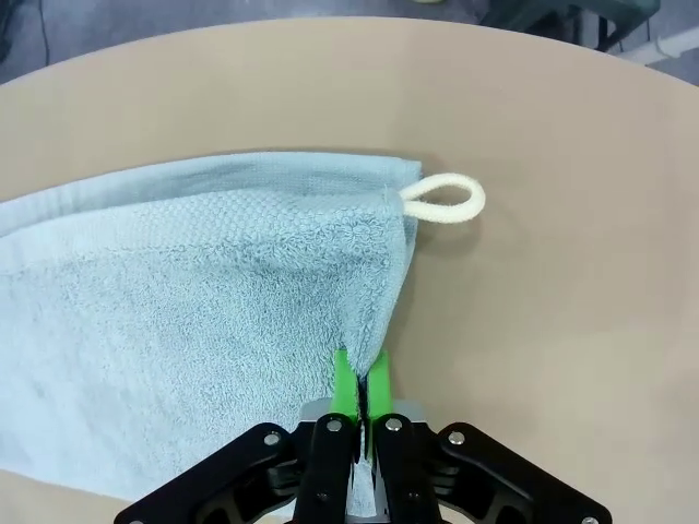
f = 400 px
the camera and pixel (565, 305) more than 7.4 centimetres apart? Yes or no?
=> Yes
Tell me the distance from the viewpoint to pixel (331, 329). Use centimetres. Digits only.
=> 14.4
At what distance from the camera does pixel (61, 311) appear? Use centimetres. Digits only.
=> 15.4
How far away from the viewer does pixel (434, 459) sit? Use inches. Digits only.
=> 3.7
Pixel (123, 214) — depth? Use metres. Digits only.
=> 0.140
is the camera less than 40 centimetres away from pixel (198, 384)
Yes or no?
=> Yes
